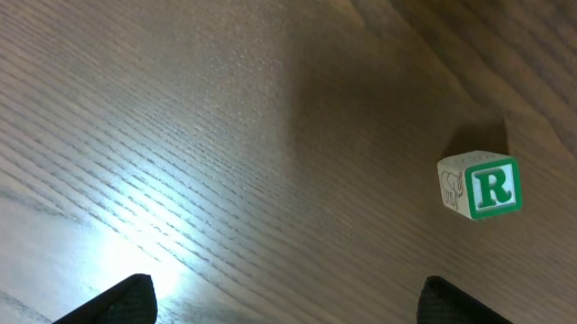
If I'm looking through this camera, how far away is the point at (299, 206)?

8.5 inches

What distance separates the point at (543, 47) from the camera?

8.3 inches

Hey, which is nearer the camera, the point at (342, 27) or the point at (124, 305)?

The point at (124, 305)

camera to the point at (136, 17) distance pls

7.6 inches

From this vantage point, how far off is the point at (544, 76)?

8.4 inches

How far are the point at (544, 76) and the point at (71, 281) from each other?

12.2 inches

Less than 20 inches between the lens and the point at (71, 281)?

Yes

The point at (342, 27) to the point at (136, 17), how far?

4.5 inches

